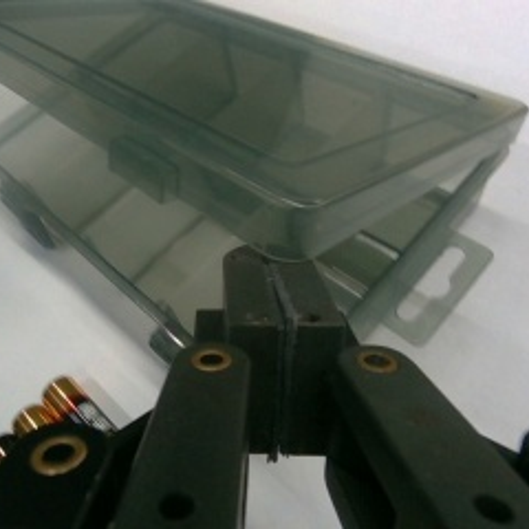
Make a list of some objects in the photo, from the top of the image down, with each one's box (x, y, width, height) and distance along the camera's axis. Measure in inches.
- black copper battery: [44, 377, 73, 55], 7.1 in
- black copper battery: [13, 403, 44, 33], 7.1 in

